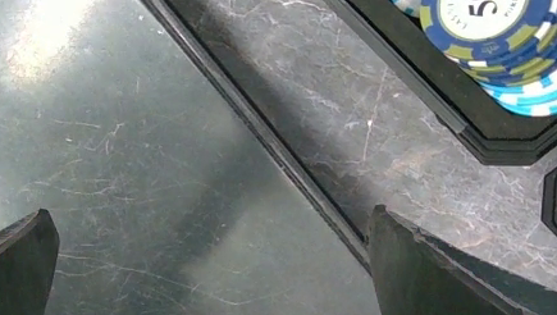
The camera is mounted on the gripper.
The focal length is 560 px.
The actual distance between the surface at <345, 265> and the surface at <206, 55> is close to 127 mm.
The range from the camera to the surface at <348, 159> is 268 mm.
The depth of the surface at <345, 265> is 285 mm.
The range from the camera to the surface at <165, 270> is 297 mm.
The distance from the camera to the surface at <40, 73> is 270 mm.
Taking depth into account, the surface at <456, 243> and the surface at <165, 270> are 149 mm apart.
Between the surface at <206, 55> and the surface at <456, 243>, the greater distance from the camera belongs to the surface at <456, 243>.
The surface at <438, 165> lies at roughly 265 mm from the camera.
